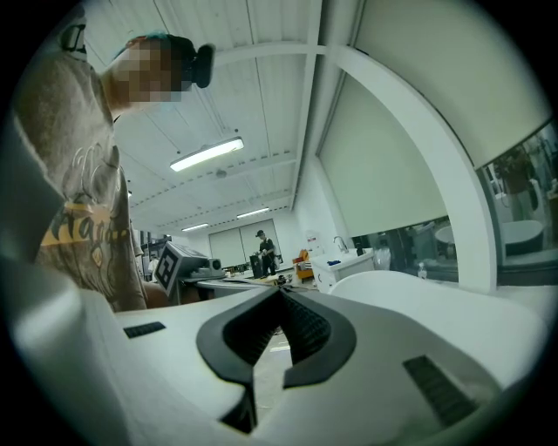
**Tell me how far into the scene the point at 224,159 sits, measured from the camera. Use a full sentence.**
The estimated depth of the point at 224,159 from the camera is 2.22 m.

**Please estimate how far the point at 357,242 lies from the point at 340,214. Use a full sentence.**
The actual distance between the point at 357,242 and the point at 340,214 is close to 0.50 m.

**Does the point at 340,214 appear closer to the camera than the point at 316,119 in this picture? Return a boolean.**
false

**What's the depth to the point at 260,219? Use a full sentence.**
In camera coordinates, the point at 260,219 has a depth of 5.23 m.

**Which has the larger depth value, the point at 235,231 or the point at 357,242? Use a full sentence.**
Between the point at 235,231 and the point at 357,242, the greater distance from the camera belongs to the point at 235,231.

